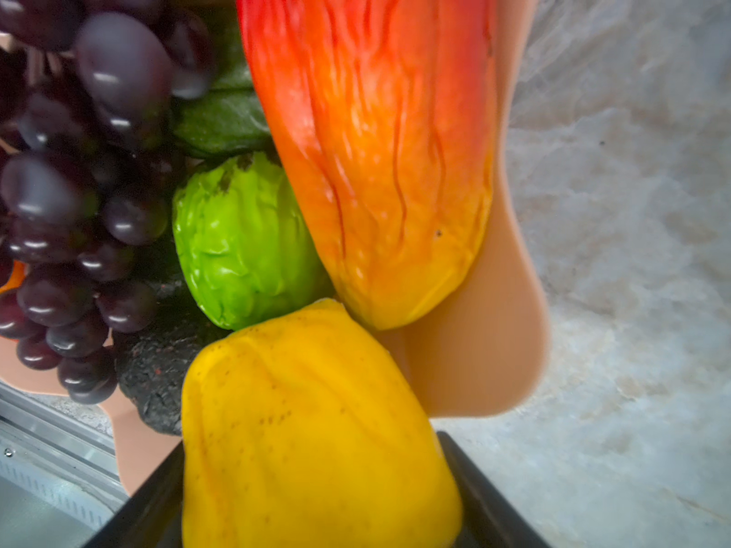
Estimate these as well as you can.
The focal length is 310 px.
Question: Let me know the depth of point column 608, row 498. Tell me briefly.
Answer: About 172 millimeters from the camera.

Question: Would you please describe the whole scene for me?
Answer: A peach-colored container on a pale, marbled surface holds a colorful mix of produce, including dark purple grapes, a bright green bumpy fruit, a dark rough-skinned item and a long red-orange fruit. A large yellow fruit is at the bottom of the view, between the dark fingers of a gripper. Part of a metallic edge is visible in the lower left corner.

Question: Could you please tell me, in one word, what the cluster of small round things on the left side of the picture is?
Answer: Grapes

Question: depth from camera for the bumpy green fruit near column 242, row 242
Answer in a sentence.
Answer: The depth is 85 millimeters.

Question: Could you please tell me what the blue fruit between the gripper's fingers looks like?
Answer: The fruit between the gripper's fingers is actually yellow, not blue, with a lightly dimpled skin and a small pointed tip.

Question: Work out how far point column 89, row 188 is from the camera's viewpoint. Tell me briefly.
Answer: 66 millimeters, roughly.

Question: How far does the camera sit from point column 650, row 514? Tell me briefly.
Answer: Close to 171 millimeters.

